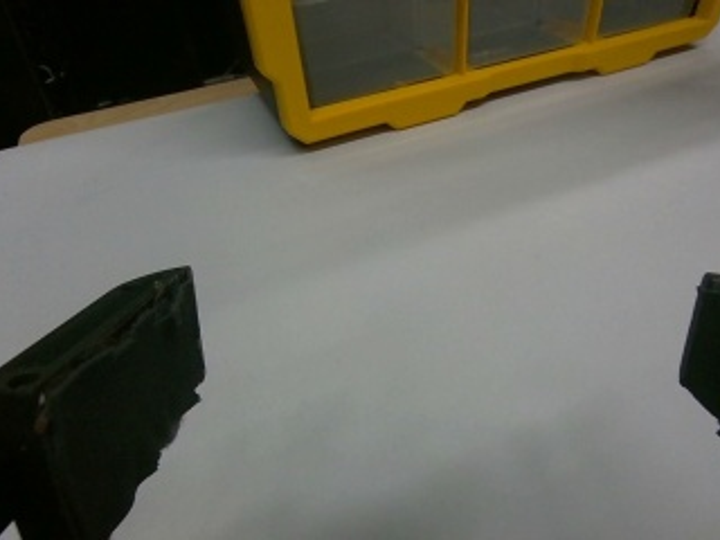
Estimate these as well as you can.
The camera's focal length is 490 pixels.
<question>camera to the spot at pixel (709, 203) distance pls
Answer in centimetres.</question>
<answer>26.1 centimetres</answer>
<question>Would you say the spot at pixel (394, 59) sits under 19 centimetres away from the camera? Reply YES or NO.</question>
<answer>NO</answer>
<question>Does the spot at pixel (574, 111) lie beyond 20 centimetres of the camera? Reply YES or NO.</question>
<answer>YES</answer>
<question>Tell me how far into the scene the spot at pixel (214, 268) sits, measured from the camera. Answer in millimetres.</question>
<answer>263 millimetres</answer>
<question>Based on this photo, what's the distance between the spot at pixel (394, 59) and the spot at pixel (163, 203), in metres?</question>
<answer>0.181 metres</answer>
